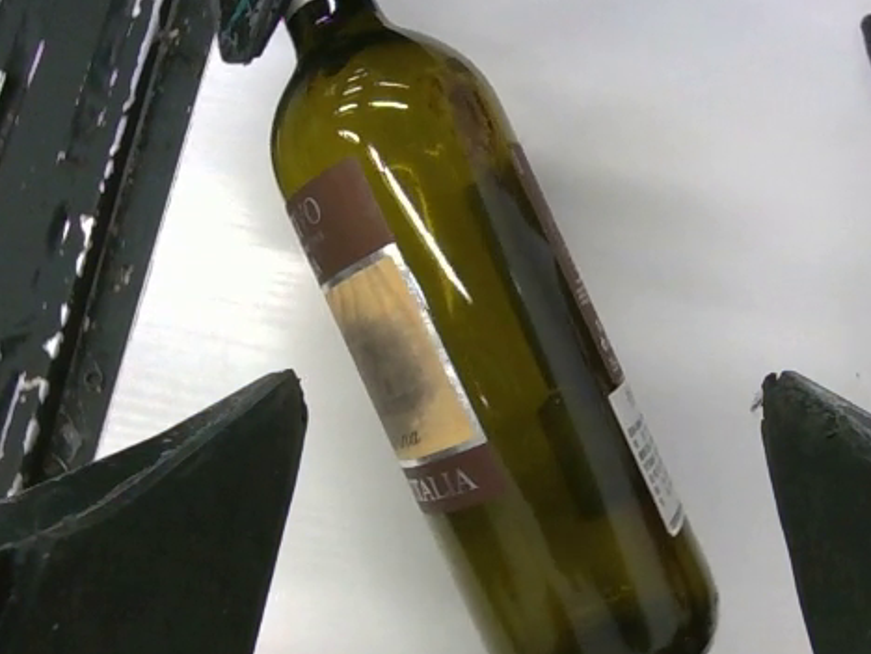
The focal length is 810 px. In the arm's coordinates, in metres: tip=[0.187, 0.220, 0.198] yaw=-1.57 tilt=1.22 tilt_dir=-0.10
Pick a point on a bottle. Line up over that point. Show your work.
Bottle: at (481, 407)
Where the gripper would land: (461, 436)
Gap right in the image ≈ 0.004 m
Gap up in the image ≈ 0.008 m
Image right, in the arm's axes = (cos(yaw), sin(yaw)) = (cos(-1.57), sin(-1.57)) = (0.001, -1.000)
Image up, in the arm's axes = (-sin(yaw), cos(yaw)) = (1.000, 0.001)
Move = gap right × image right + gap up × image up = 0.004 × (0.001, -1.000) + 0.008 × (1.000, 0.001) = (0.008, -0.004) m
Target = tip + move = (0.187, 0.220) + (0.008, -0.004) = (0.195, 0.216) m
Distance to move = √(0.008² + (-0.004)²) = 0.009 m
Lined up before moving (within 0.02 m)? 0.009 < 0.02, so yes
